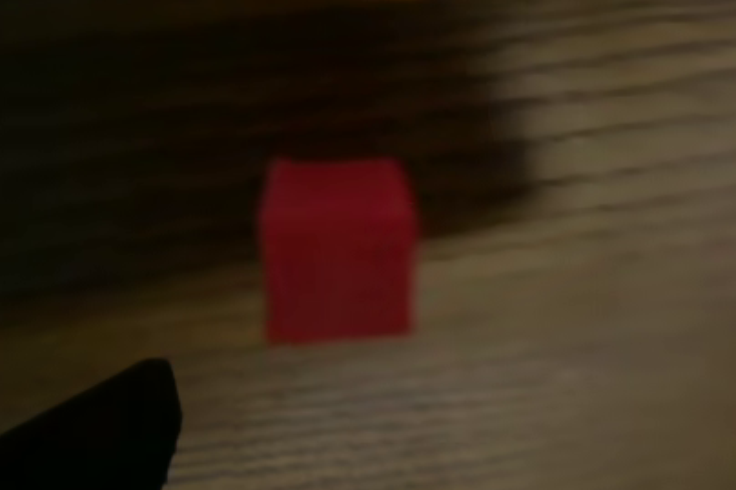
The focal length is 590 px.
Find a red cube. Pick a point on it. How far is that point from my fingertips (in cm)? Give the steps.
Where the fingertips would meet: at (454, 402), depth ≈ 9.6 cm
Red cube: at (339, 221), depth ≈ 9.8 cm
Forward = object depth - fingertip depth = 9.8 - 9.6 = 0.2 cm
Right of the fingertips ≈ -1.9 cm
Down from the fingertips ≈ -2.9 cm
Distance = sqrt(forward^2 + right^2 + down^2) = sqrt(0.2^2 + (-1.9)^2 + (-2.9)^2) = 3.5 cm
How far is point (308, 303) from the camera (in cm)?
10.2
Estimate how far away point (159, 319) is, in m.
0.12
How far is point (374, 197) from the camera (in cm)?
10.7
